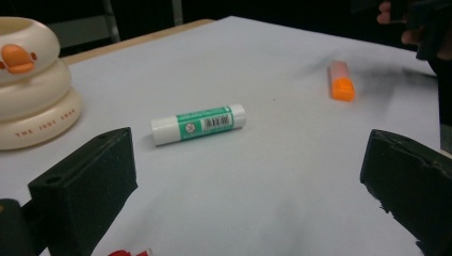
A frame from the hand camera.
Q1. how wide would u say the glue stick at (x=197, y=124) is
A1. 2.3 cm.

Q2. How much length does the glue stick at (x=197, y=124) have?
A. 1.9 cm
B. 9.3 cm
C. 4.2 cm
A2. B. 9.3 cm

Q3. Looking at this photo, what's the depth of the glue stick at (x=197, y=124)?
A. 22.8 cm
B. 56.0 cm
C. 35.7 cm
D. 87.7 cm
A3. A. 22.8 cm

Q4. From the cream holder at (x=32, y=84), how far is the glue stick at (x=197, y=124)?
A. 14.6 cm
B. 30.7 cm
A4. A. 14.6 cm

